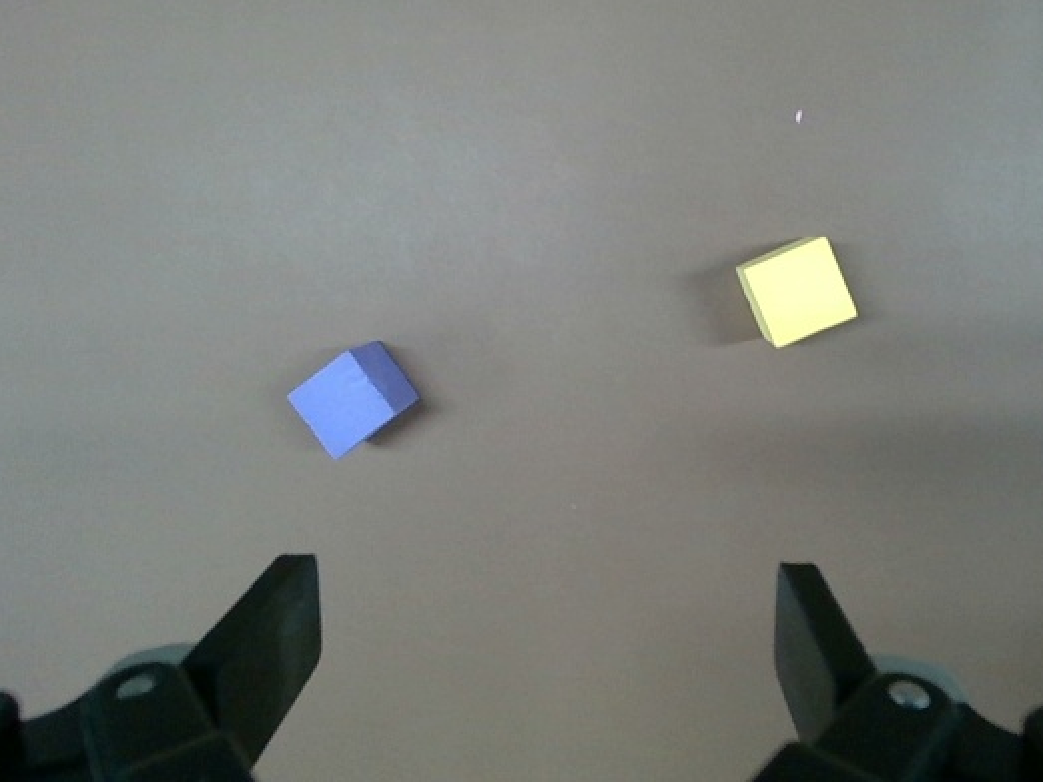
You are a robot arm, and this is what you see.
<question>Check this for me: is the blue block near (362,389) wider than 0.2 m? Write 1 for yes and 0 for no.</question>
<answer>0</answer>
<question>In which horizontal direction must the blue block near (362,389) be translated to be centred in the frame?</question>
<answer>Right</answer>
